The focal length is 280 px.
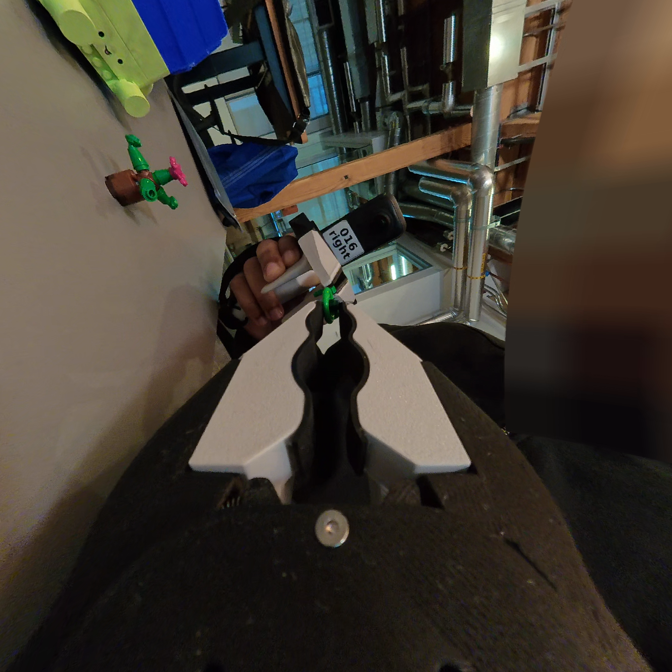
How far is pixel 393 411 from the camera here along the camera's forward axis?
0.08 meters

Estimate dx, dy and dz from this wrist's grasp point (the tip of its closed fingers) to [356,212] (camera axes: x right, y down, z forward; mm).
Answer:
(20, -110, 132)

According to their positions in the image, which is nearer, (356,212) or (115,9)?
(115,9)

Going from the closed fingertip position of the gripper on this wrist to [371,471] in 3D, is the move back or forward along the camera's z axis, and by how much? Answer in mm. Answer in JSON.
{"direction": "back", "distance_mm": 76}

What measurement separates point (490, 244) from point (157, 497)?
3.30 metres

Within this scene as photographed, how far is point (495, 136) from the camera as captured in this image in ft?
7.81

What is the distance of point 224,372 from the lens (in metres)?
0.09

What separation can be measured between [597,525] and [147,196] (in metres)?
0.36

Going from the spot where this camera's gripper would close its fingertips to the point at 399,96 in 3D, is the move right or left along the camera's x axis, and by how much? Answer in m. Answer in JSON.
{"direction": "right", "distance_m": 0.801}

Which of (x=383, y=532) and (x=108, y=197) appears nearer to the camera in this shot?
(x=383, y=532)

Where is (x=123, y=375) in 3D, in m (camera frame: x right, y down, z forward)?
(-0.083, 0.015, 0.110)

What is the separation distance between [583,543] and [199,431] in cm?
28.1

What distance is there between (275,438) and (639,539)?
28.5 centimetres

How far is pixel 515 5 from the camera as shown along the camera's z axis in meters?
1.88

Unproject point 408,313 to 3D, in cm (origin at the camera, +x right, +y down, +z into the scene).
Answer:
(90.4, -28.0, 349.1)

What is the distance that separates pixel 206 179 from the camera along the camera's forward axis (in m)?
0.47

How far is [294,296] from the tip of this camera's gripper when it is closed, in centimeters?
11.5

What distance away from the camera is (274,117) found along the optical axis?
77.48 inches

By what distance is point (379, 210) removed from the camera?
10.93 inches

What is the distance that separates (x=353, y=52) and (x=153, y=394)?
574.5 centimetres

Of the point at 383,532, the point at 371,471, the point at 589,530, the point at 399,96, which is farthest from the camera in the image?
the point at 399,96

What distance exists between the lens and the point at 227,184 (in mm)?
1722

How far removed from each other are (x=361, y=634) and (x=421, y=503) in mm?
27

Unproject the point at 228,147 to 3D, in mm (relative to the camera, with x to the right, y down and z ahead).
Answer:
(-641, -1125, 1680)

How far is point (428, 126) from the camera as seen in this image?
138.12 inches

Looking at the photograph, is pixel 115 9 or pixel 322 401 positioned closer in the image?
pixel 115 9

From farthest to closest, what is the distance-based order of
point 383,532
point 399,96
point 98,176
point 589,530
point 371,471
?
point 399,96, point 589,530, point 98,176, point 371,471, point 383,532
